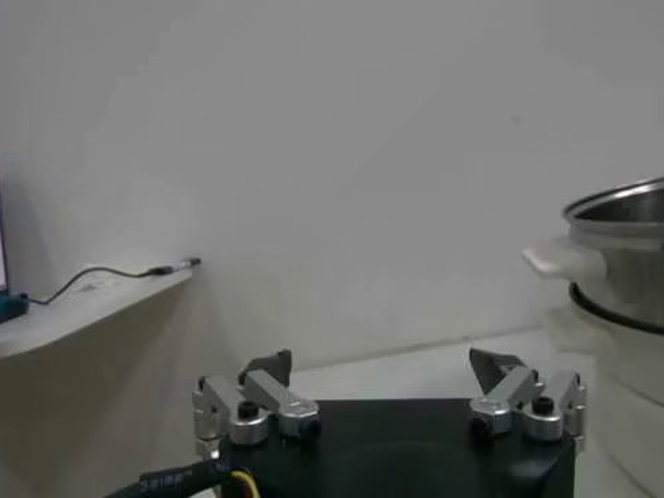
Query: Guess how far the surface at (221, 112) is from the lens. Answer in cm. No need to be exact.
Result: Its depth is about 71 cm.
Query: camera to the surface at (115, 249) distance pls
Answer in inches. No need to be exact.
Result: The camera is 31 in from the surface at (115, 249).
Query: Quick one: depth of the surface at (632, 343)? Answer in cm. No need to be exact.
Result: 29 cm, roughly.
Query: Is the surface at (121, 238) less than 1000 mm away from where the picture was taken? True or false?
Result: true
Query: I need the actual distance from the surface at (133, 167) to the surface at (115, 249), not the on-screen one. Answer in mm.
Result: Just about 146 mm.
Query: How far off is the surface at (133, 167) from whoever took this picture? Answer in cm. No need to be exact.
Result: I'd estimate 76 cm.
